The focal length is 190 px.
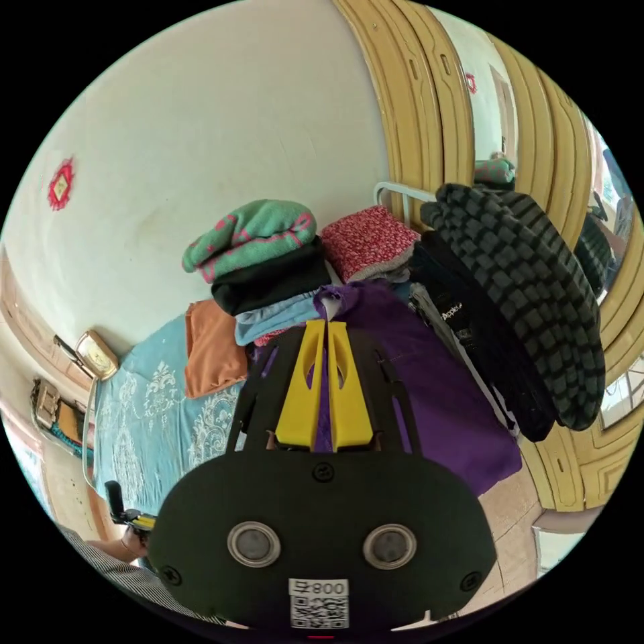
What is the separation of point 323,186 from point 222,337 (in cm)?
84.3

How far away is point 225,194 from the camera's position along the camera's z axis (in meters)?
0.669

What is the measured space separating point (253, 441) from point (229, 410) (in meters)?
0.657

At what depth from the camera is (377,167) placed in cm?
75.0

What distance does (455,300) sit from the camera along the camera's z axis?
0.337 meters

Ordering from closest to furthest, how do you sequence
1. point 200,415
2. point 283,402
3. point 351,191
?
point 283,402
point 200,415
point 351,191

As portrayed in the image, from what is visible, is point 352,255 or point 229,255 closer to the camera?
point 229,255

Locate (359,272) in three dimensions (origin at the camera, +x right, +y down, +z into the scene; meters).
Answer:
(0.108, -0.179, 0.587)

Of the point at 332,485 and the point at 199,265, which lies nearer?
the point at 332,485

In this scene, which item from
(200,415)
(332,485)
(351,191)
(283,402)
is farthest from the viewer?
(351,191)

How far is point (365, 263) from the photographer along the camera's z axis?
23.83 inches

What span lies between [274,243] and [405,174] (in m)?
0.704

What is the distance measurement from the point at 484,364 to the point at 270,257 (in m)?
0.552

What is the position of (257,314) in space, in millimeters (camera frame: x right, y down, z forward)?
(-215, -42, 577)

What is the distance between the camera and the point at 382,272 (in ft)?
1.956

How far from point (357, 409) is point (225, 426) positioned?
26.64 inches

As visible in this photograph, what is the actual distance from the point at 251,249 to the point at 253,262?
0.120ft

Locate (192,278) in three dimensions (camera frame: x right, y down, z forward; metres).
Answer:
(-0.742, -0.275, 0.879)

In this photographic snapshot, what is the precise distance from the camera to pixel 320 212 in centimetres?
88.5

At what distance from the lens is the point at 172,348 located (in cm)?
83.8

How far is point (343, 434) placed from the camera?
0.061 metres

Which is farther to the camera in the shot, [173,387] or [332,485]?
[173,387]

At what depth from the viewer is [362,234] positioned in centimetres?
65.5
